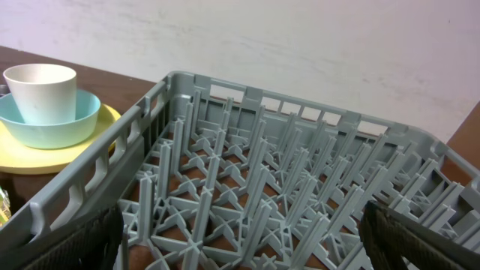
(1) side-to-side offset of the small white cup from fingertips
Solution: 0.246m left
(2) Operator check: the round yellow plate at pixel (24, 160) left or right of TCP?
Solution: left
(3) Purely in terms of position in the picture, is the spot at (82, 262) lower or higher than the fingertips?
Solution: lower
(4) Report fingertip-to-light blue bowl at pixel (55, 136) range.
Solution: 0.316m
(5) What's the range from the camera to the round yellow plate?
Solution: 0.298m
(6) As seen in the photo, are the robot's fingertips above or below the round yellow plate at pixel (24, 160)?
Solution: below
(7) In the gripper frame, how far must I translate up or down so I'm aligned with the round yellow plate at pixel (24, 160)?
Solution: 0.083m down
